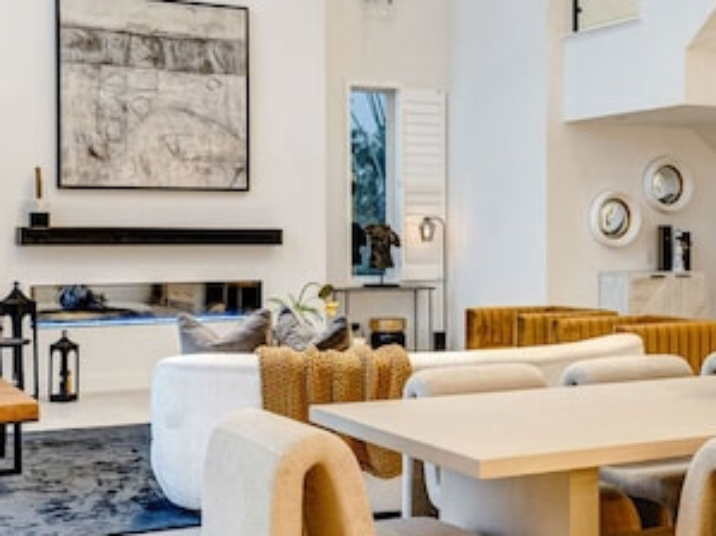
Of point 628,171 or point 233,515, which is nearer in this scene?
point 233,515

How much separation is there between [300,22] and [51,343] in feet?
11.2

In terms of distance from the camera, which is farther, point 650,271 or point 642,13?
point 650,271

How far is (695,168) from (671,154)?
1.08 ft

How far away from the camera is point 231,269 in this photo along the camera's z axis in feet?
33.3

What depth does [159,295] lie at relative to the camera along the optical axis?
9.98 m

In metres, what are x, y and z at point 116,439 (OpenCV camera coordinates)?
(-1.46, 1.04, 7.39)

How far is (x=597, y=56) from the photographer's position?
9.54 meters

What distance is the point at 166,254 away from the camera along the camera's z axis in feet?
32.6

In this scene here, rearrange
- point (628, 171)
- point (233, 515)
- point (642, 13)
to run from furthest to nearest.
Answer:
1. point (628, 171)
2. point (642, 13)
3. point (233, 515)

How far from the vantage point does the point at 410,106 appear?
11.3 m

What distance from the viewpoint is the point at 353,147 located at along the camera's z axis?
11619 mm

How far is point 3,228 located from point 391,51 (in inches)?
157

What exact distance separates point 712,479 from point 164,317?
7.69 metres

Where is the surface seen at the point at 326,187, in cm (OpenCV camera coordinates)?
(-28, -75, 1103)

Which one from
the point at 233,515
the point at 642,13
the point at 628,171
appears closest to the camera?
the point at 233,515

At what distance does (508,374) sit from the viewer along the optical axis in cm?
399

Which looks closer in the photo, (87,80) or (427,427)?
(427,427)

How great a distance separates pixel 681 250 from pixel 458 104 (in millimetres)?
2588

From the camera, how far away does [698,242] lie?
10.9 meters

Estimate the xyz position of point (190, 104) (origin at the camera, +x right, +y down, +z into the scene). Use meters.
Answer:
(-1.38, -1.36, 9.91)

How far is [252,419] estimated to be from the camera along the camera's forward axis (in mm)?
2812

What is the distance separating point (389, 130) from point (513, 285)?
215cm
